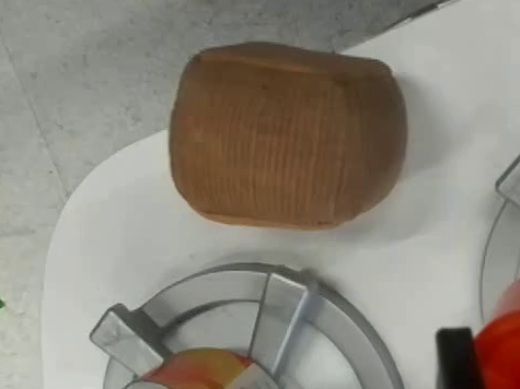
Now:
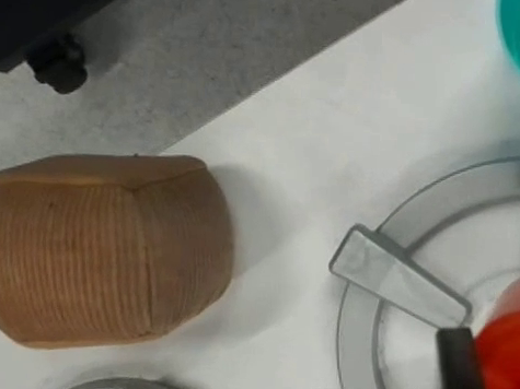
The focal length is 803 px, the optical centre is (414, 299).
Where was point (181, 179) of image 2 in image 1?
[379, 81]
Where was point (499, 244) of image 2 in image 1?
out of view
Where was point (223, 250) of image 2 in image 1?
[398, 155]
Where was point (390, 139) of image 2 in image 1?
out of view
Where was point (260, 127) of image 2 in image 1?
[441, 41]
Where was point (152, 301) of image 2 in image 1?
[340, 192]
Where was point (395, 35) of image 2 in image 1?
out of view
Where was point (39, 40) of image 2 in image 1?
out of view
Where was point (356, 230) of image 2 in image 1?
out of view
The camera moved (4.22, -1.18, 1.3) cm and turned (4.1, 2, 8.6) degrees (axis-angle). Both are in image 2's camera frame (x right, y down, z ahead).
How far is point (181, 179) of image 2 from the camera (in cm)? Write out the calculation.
Same point in image 1: (379, 81)
Lens distortion: small
With the camera's turn undone = (379, 81) rotated by (-4.1, -2, -8.6) degrees = (324, 151)
Parallax in x = 324 − 181 = 143 px
Pixels from centre = 324 − 414 = -90 px
Depth = (focal length × move right − pixels from centre × move ahead) / parallax = (803 × 4.22 − (-90) × 1.3) / 143 = (3388.66 − (-117)) / 143 = 3505.66 / 143 = 24.5 cm
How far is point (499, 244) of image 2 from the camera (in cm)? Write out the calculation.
Same point in image 1: out of view, so can't triangulate
Depth by eye ≈ 27.6 cm
